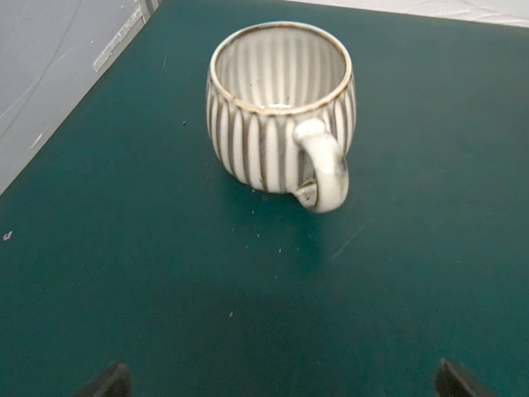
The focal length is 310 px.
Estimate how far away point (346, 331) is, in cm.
17.2
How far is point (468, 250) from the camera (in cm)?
19.9
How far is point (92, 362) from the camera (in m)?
0.166
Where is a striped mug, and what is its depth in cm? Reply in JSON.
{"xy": [278, 114], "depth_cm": 16.6}
